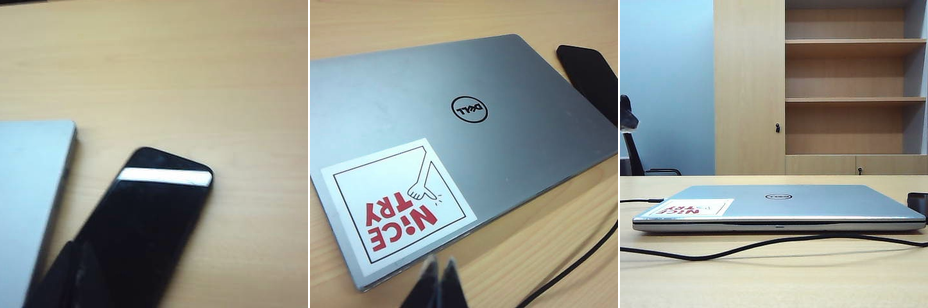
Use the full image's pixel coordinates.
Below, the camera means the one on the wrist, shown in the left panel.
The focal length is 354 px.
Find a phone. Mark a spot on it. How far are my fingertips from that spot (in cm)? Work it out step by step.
Where the fingertips would meet: pixel (79, 257), depth ≈ 9.6 cm
Phone: pixel (159, 223), depth ≈ 28.5 cm
Ahead = object depth − fingertip depth = 28.5 − 9.6 = 18.9 cm
Right of the fingertips ≈ 4.6 cm
Down from the fingertips ≈ 4.6 cm
Distance = √(ahead² + right² + down²) = √(18.9² + 4.6² + 4.6²) = 20.0 cm
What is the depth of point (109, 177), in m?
0.344
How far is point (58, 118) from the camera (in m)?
0.423
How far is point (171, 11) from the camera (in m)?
0.585
